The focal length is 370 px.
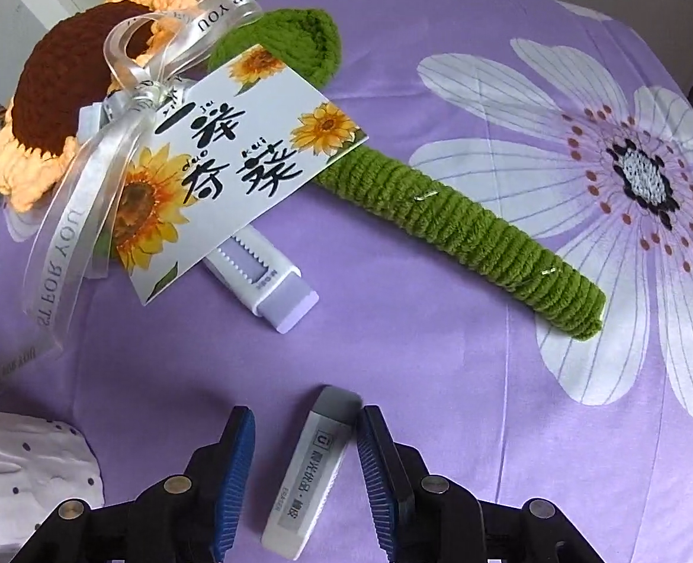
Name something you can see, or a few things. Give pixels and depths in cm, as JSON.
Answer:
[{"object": "green stem", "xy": [458, 219], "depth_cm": 12.3}, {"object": "grey-and-white eraser", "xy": [310, 479], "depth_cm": 11.1}, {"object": "crochet sunflower", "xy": [61, 95], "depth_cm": 14.9}, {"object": "white-and-lilac eraser case", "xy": [263, 278], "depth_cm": 13.4}, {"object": "printed card", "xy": [227, 166], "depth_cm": 13.8}]

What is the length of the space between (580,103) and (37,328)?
1.159 ft

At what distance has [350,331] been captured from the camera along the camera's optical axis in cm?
13.8

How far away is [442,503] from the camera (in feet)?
0.222

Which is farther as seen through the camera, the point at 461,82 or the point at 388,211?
the point at 461,82

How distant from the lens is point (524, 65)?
182 mm

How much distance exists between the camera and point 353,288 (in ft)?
0.472

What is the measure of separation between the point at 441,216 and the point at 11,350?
258 millimetres

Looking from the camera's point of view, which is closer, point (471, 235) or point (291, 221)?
point (471, 235)

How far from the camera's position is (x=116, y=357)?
146 mm

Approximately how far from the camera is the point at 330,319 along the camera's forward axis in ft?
0.460

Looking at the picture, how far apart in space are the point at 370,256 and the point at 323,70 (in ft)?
0.374

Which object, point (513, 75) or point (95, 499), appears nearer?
point (95, 499)

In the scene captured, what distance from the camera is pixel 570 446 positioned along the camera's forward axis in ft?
0.363

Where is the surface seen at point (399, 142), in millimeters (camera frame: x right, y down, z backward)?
(26, -67, -166)

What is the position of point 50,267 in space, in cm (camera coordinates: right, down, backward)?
(-12.2, -0.9, -11.5)

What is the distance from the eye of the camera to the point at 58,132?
160 mm
